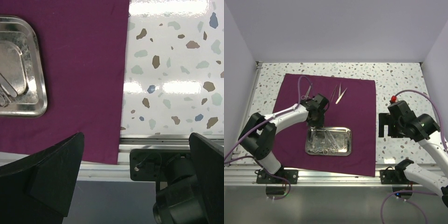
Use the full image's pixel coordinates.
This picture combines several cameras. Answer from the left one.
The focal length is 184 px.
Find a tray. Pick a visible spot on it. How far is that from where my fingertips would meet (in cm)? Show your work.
Where the fingertips would meet: pixel (136, 137), depth ≈ 14.9 cm
Tray: pixel (37, 100), depth ≈ 32.3 cm
Ahead = object depth - fingertip depth = 32.3 - 14.9 = 17.4 cm
Right of the fingertips ≈ -17.8 cm
Down from the fingertips ≈ -4.4 cm
Straight-line distance = sqrt(ahead^2 + right^2 + down^2) = sqrt(17.4^2 + (-17.8)^2 + (-4.4)^2) = 25.3 cm
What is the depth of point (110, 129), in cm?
34.2
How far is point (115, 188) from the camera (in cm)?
39.5
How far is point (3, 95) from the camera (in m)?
0.32
